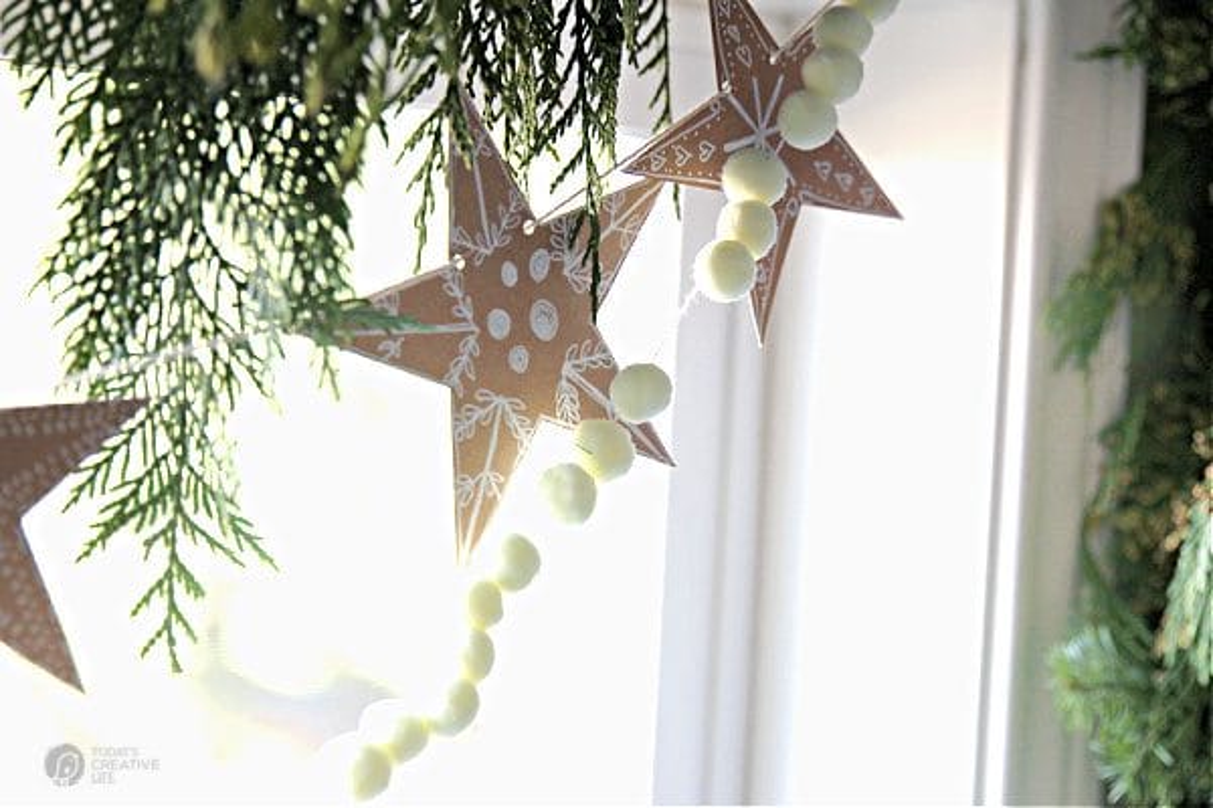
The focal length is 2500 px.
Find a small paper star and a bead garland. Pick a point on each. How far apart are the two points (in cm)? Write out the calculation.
Small paper star: pixel (512, 326), depth ≈ 80.9 cm
Bead garland: pixel (512, 574), depth ≈ 82.4 cm
Gap in the image plane ≈ 8.1 cm
Depth gap = 82.4 - 80.9 = 1.5 cm
Total distance = √(gap in the image plane² + depth gap²) = √(8.1² + 1.5²) = 8.2 cm
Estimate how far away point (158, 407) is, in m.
0.72
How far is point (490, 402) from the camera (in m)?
0.81
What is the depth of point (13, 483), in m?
0.73
